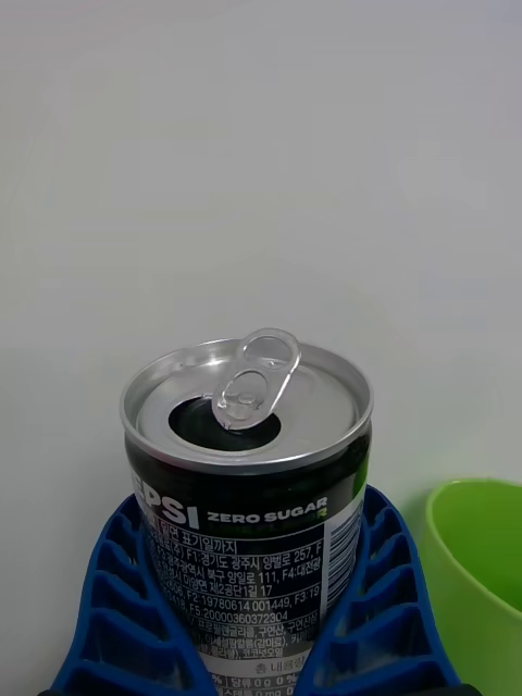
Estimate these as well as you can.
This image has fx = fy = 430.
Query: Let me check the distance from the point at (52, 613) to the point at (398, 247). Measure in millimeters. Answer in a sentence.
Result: The 3D distance between the point at (52, 613) and the point at (398, 247) comes to 271 mm.
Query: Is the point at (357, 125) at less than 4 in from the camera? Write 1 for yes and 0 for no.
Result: 0
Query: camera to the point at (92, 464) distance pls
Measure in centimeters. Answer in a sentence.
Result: The point at (92, 464) sits 19.7 cm from the camera.
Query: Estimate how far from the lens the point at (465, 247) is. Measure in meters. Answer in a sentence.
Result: Looking through the camera, the point at (465, 247) is about 0.281 m away.
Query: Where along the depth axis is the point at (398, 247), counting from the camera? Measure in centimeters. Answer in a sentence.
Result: The z-distance from the camera to the point at (398, 247) is 24.9 cm.
